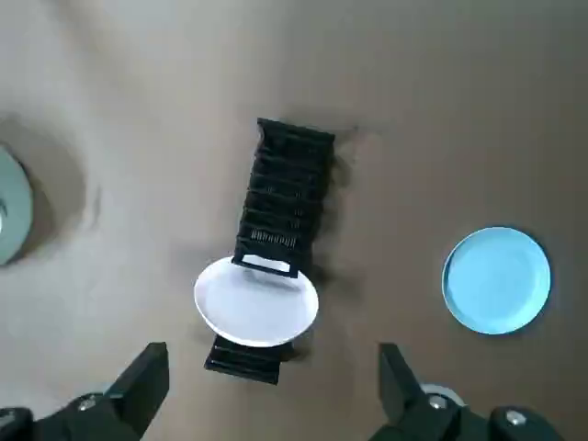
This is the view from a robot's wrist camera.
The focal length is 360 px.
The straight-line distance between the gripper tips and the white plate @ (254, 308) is 38.9 cm.
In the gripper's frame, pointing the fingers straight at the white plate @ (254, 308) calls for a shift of 5.5 cm left and 11.8 cm down.
